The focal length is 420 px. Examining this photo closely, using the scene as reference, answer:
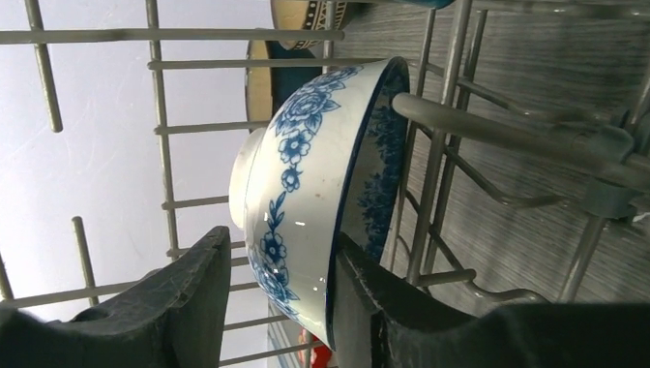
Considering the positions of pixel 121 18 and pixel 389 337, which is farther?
pixel 121 18

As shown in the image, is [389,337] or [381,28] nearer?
[389,337]

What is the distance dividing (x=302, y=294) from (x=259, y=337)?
0.711 meters

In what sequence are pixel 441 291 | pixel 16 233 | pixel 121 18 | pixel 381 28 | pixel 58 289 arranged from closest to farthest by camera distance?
pixel 441 291 → pixel 381 28 → pixel 121 18 → pixel 16 233 → pixel 58 289

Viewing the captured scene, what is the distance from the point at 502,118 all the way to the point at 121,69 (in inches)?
19.44

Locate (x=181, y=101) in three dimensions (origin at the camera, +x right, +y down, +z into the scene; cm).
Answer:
(-20.4, -11.7, 57.6)

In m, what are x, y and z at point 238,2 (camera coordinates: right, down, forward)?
(-0.119, -0.247, 0.561)

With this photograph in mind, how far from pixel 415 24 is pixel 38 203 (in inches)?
21.66

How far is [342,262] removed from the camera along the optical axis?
11.3 cm

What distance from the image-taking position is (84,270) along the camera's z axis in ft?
0.630

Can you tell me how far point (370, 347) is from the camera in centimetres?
7.3

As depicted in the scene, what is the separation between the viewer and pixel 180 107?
0.578 m

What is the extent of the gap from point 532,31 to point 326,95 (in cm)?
11.6

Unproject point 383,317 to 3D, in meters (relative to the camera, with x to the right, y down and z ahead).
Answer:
(0.010, 0.023, 0.073)

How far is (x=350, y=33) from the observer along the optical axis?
0.366 metres

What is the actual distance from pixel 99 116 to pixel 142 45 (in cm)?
11.4

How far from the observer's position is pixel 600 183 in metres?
0.125

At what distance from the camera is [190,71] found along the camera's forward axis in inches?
22.29

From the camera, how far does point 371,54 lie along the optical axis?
335mm

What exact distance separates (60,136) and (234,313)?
0.407m

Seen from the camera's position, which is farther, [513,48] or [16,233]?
[16,233]

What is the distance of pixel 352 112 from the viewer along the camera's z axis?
5.03 inches

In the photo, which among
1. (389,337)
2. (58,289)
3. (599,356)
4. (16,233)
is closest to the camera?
(599,356)
